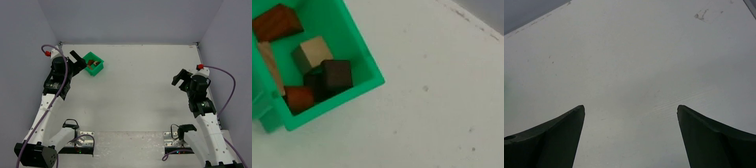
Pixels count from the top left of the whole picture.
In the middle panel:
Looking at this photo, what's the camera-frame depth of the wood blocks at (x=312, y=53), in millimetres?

445 millimetres.

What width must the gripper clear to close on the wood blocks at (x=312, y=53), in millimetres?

40 millimetres.

